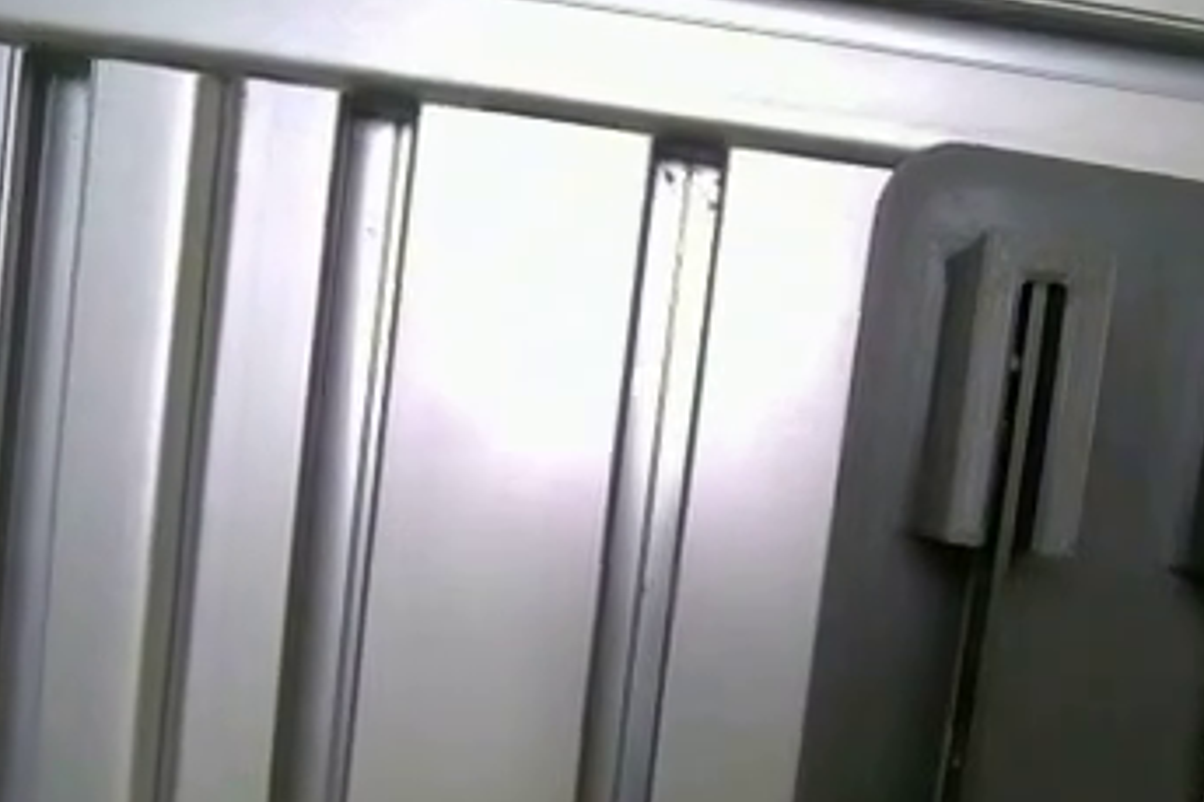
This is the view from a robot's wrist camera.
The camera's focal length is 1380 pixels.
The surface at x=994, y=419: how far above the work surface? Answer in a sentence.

It's 3.0 cm up.

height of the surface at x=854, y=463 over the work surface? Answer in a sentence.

Its height is 0.0 cm.

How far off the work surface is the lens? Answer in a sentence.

It's 18.0 cm up.

